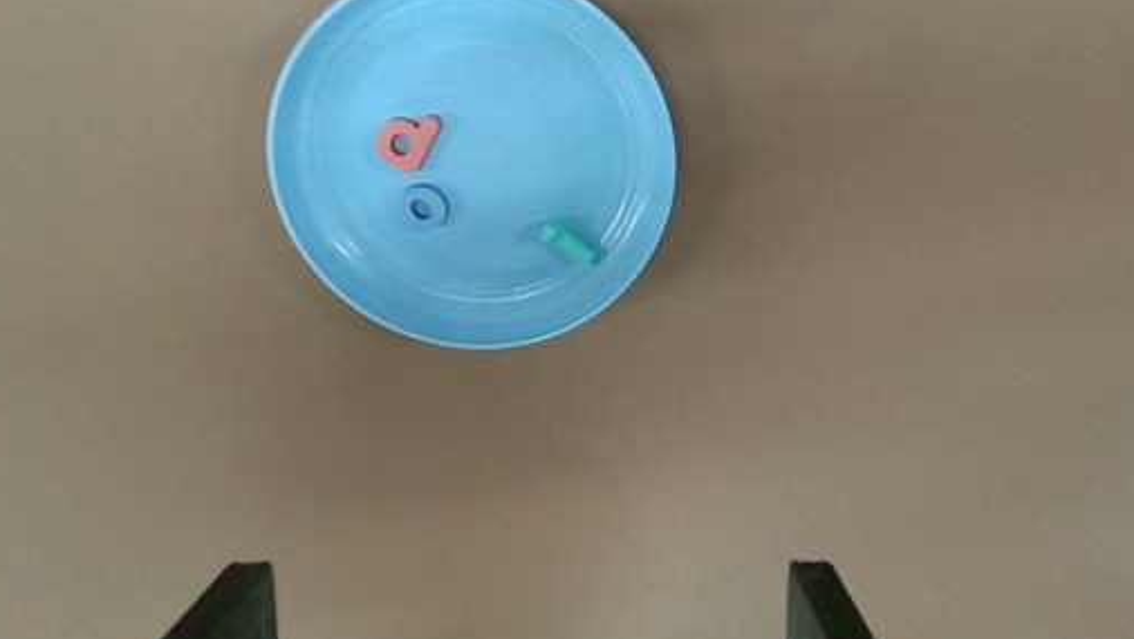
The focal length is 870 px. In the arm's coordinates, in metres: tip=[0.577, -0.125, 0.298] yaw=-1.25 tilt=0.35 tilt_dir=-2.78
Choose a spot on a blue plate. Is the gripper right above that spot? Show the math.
Blue plate: at (554, 146)
Going straight down, the gripper lands at: (558, 125)
Error right in the picture ~ -0.003 m
Error up in the picture ~ -0.011 m
Picture right, in the arm's axes = (cos(yaw), sin(yaw)) = (cos(-1.25), sin(-1.25)) = (0.315, -0.949)
Picture up, in the arm's axes = (-sin(yaw), cos(yaw)) = (0.949, 0.315)
Move = error right * picture right + error up * picture up = -0.003 * (0.315, -0.949) + (-0.011) * (0.949, 0.315) = (-0.011, -0.001) m
Target = tip + move = (0.577, -0.125) + (-0.011, -0.001) = (0.566, -0.126) m
Distance to move = sqrt((-0.011)**2 + (-0.001)**2) = 0.011 m
Lined up (within 0.02 m)? 0.011 < 0.02, so yes
